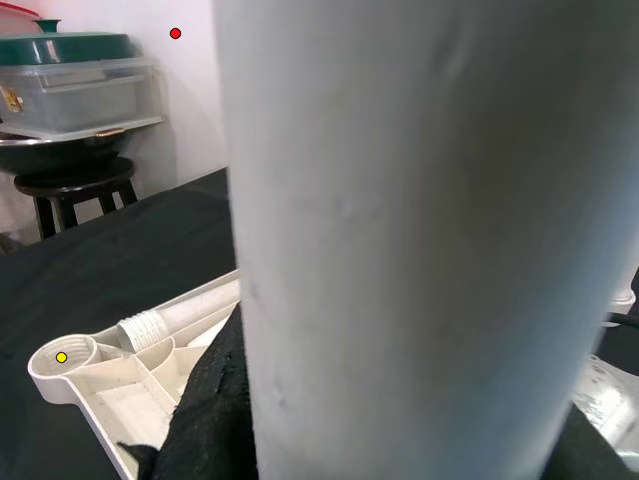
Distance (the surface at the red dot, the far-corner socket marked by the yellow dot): 71.9 cm.
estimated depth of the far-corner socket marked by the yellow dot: 34.2 cm.
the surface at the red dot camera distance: 82.8 cm.
